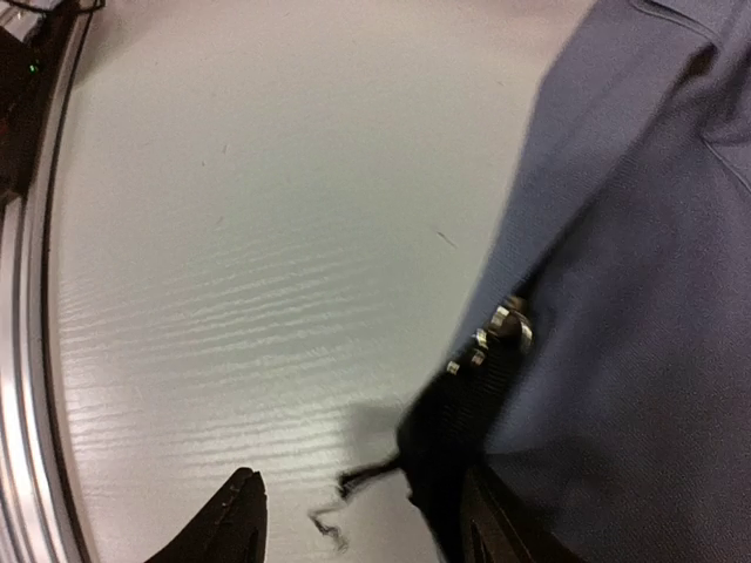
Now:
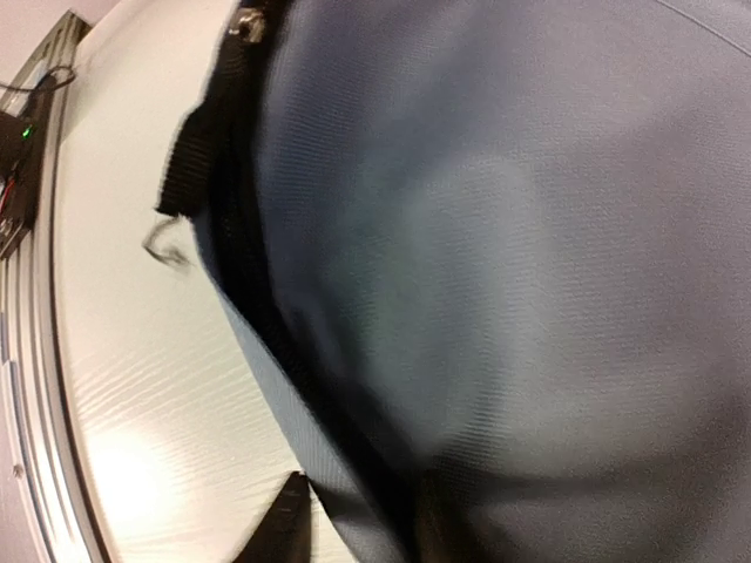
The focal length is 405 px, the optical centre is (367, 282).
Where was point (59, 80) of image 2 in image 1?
[82, 5]
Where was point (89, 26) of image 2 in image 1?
out of view
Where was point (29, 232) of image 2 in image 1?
[20, 198]
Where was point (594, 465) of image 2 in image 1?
out of view
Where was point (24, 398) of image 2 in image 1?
out of view
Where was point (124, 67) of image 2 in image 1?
[175, 16]
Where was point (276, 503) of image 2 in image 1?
on the gripper
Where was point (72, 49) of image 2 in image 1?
out of view
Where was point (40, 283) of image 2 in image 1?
[31, 268]
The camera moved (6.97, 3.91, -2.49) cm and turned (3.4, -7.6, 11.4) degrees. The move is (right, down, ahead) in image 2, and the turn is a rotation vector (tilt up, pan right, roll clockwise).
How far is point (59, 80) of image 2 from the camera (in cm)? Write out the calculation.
In image 1: (82, 5)
Lens distortion: too large to triangulate
Depth by eye ≈ 30.0 cm
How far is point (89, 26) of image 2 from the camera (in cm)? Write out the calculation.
In image 1: out of view, so can't triangulate
Depth by eye ≈ 33.3 cm
